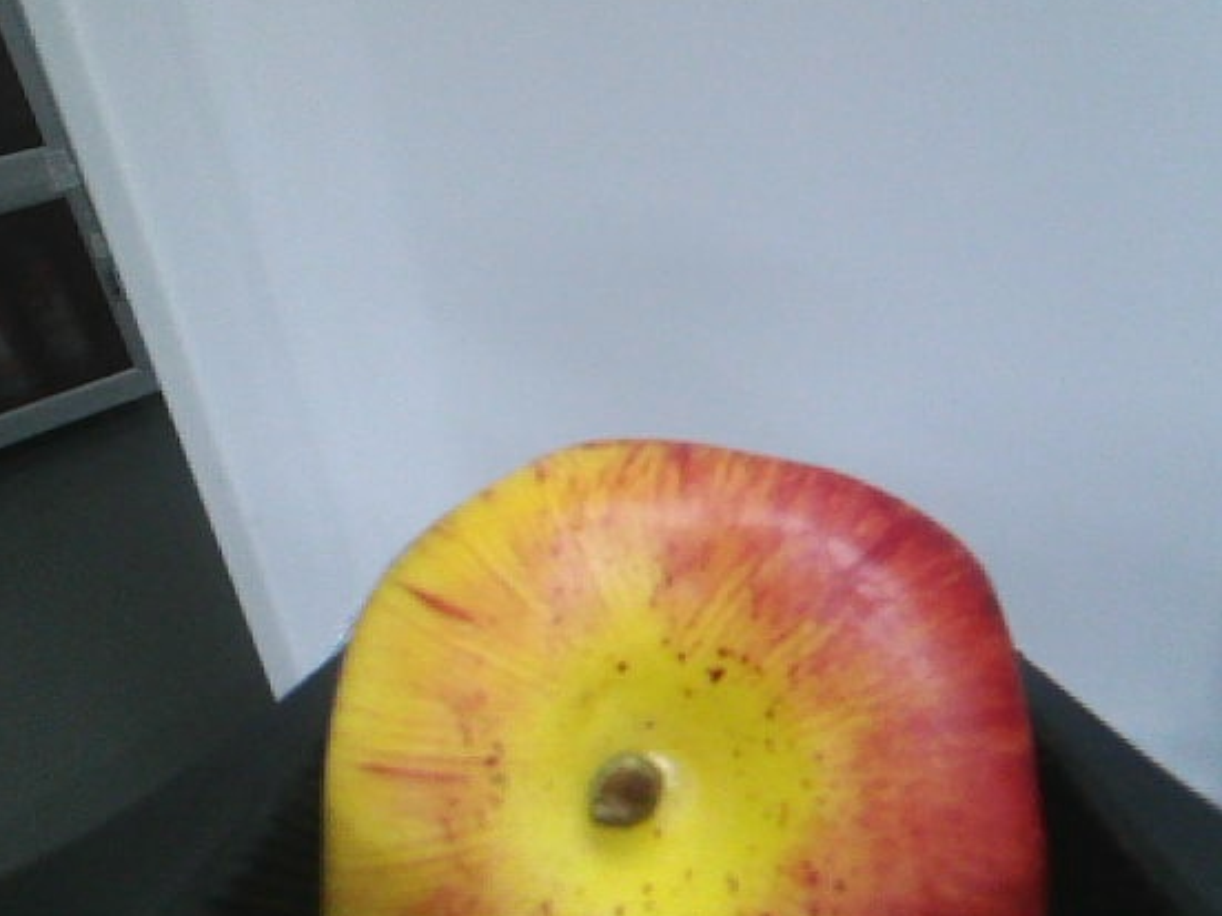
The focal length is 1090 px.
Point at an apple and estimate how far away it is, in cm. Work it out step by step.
Position in the image: (679, 748)
Opposite edges: (331, 728), (1027, 728)
Apparent size = 1027 − 331 = 696 px
Real size ≈ 5.6 cm
Depth = focal length × real size ÷ apparent size = 1090 × 5.6 ÷ 696 = 8.8 cm
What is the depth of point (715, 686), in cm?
8.9
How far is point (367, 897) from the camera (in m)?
0.084
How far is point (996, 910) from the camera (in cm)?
8.4
